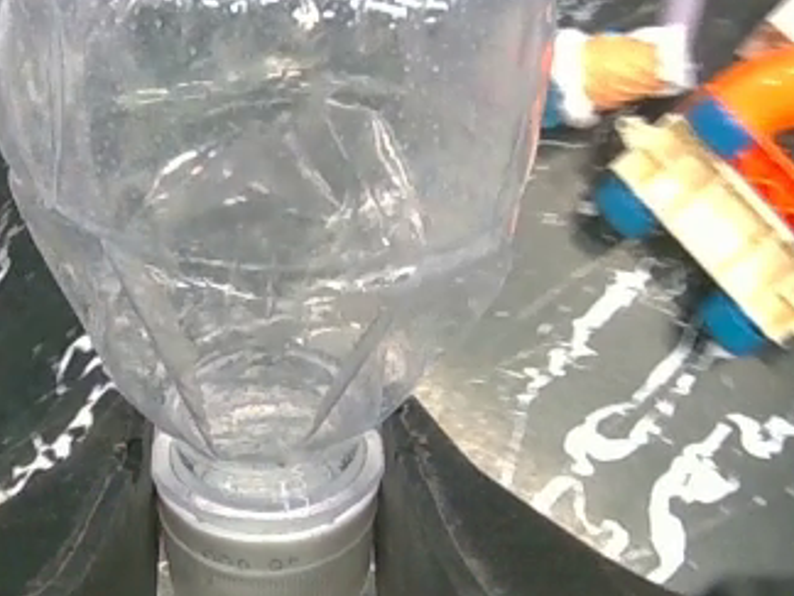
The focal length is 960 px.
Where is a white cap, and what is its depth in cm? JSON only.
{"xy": [268, 570], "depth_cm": 11.7}
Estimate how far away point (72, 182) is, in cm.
10.0
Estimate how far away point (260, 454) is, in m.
0.116
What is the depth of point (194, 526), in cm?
11.6
